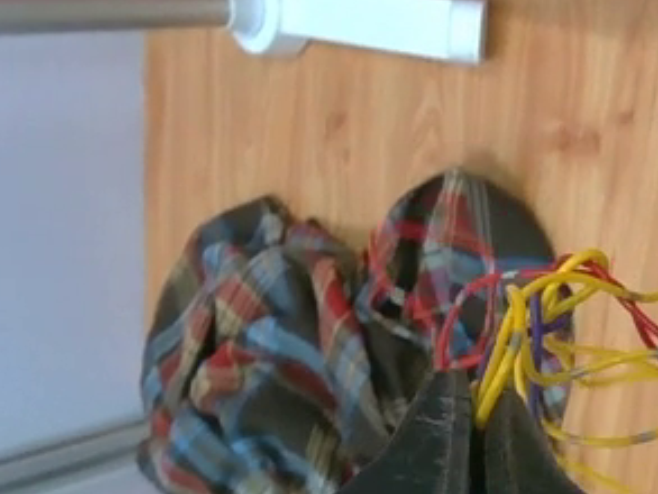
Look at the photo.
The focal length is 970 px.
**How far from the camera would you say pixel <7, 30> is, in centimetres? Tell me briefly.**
Pixel <7, 30> appears at a camera distance of 49.8 centimetres.

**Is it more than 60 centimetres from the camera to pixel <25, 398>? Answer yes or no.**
yes

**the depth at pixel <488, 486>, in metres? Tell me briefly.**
The range from the camera to pixel <488, 486> is 0.096 metres.

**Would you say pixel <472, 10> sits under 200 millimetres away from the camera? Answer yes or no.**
no

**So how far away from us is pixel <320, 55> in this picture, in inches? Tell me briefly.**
From the lens, pixel <320, 55> is about 22.8 inches away.

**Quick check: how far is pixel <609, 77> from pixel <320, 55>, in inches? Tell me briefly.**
Pixel <320, 55> lies at a distance from pixel <609, 77> of about 8.5 inches.

